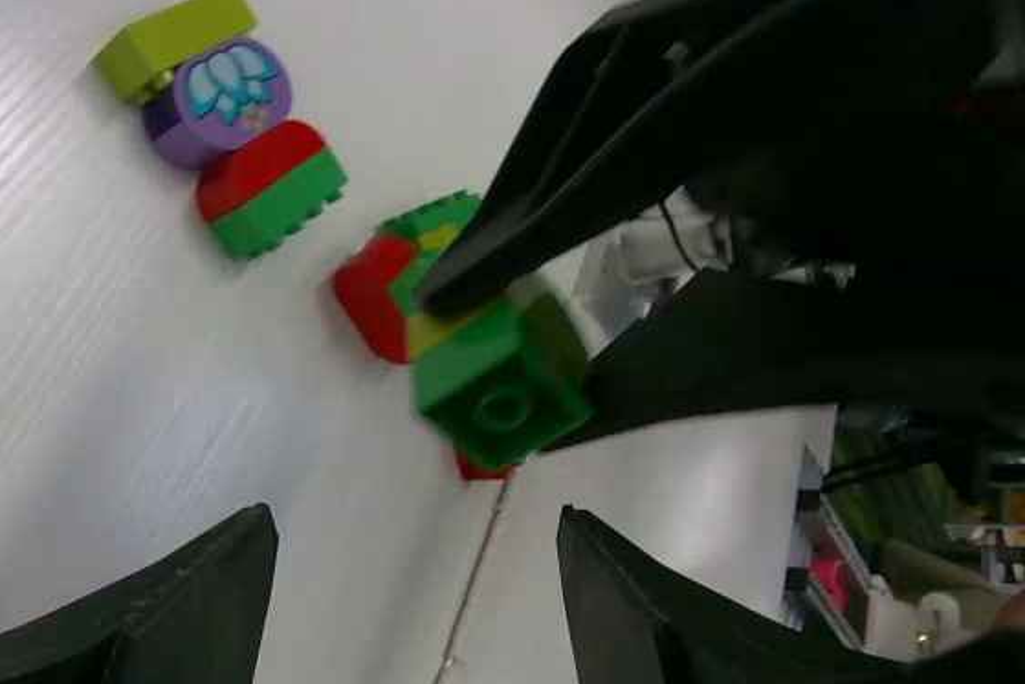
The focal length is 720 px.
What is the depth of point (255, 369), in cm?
34.2
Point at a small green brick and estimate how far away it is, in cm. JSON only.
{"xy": [488, 387], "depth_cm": 16.7}
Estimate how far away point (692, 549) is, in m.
0.668
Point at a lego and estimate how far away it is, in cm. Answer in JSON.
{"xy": [228, 94], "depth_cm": 30.4}
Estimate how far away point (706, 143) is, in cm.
13.1
